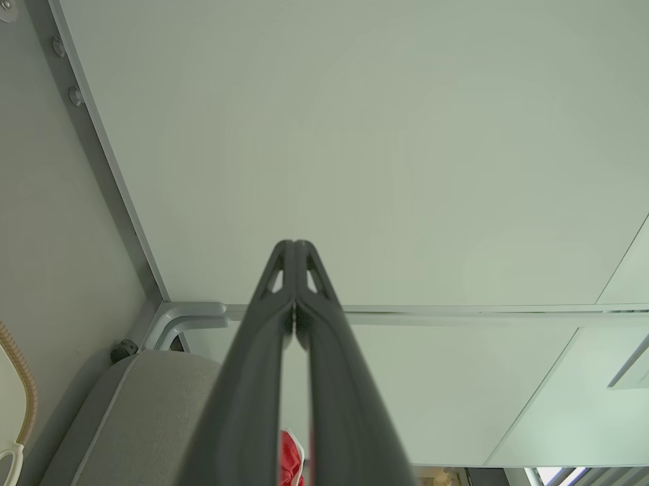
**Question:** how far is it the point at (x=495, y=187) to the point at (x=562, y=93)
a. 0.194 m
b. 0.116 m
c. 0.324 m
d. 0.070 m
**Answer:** a

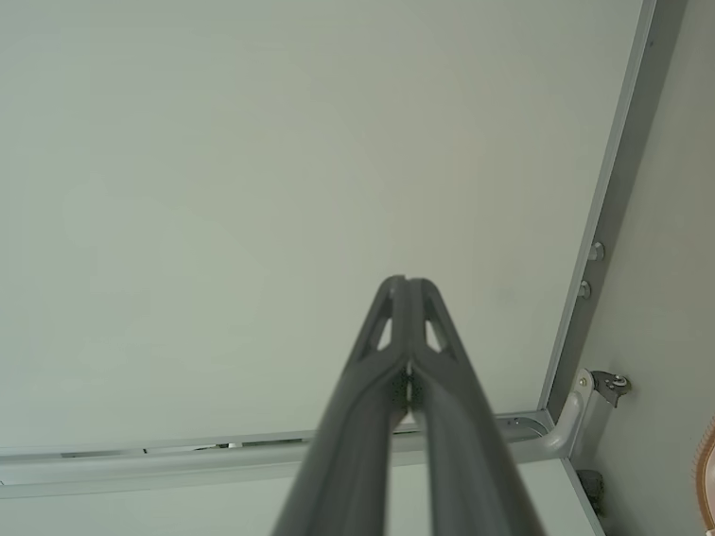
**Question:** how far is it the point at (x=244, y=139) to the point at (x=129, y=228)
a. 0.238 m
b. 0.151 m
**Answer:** a

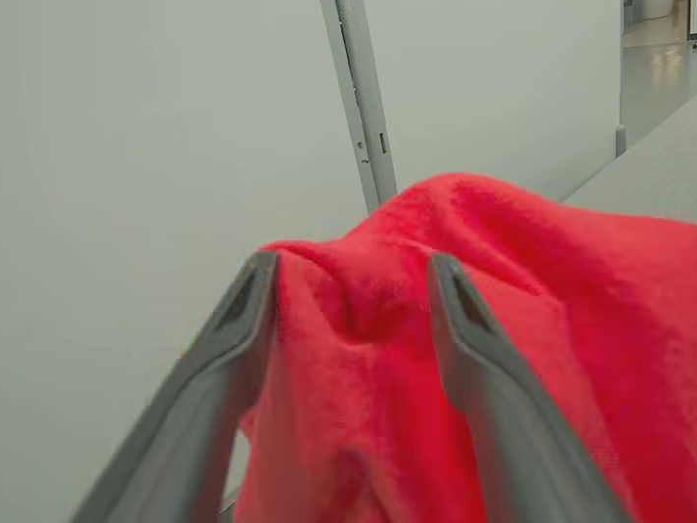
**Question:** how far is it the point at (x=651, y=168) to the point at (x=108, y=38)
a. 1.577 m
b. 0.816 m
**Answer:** b

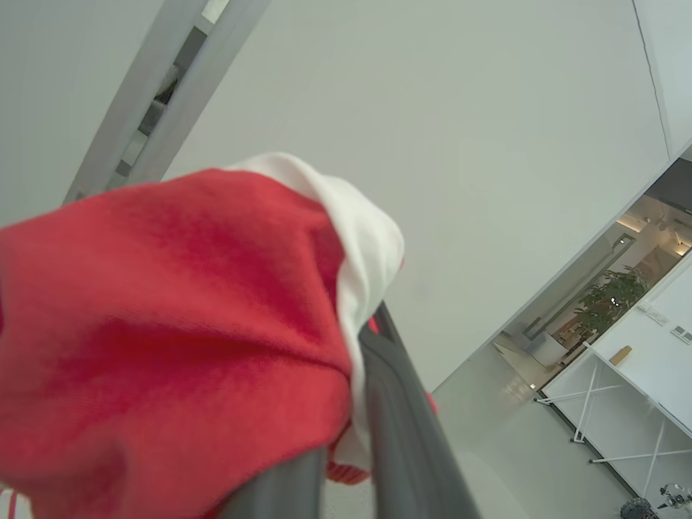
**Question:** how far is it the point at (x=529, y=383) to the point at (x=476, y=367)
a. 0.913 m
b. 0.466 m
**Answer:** a

